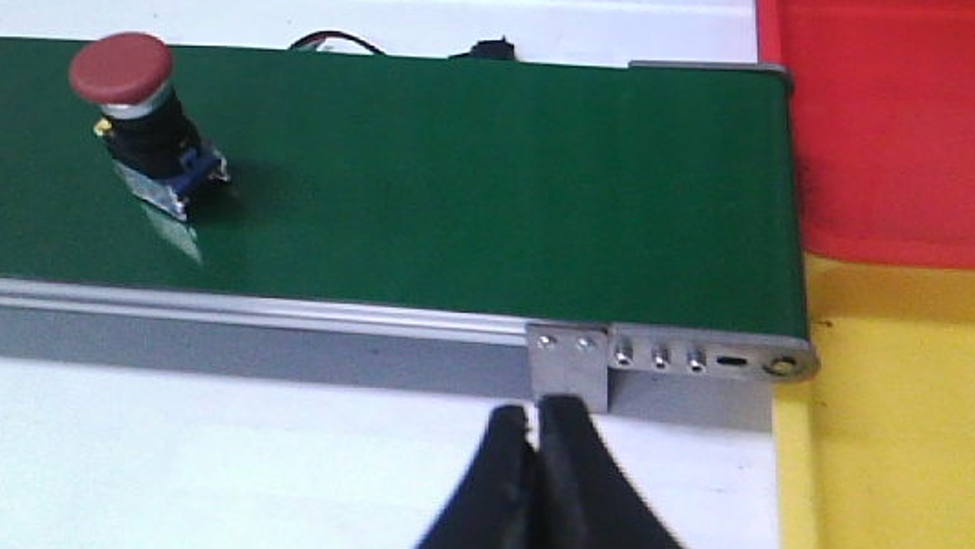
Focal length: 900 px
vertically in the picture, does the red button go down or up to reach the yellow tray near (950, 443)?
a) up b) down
b)
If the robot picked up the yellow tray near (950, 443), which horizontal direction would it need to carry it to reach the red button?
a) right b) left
b)
